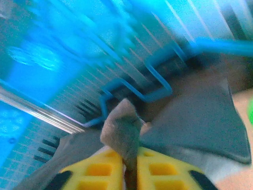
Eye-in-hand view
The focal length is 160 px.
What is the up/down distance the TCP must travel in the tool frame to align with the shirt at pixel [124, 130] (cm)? 2.2 cm up
